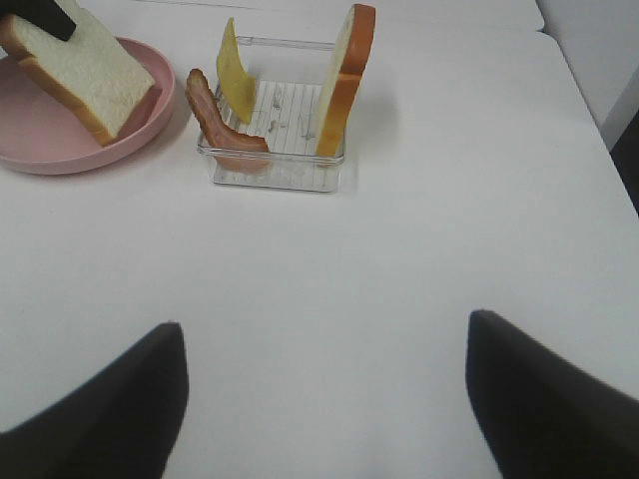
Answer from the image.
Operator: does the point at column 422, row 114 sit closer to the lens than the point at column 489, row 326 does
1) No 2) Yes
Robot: 1
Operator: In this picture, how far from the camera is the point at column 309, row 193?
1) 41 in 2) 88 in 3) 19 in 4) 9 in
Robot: 3
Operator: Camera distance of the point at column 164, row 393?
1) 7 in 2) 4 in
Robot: 2
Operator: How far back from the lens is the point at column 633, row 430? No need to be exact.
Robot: 3 in
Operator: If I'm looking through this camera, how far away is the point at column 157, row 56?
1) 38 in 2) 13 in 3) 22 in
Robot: 3
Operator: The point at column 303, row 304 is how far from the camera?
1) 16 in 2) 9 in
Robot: 1
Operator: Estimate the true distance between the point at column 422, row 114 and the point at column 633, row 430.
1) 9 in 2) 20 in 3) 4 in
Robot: 2
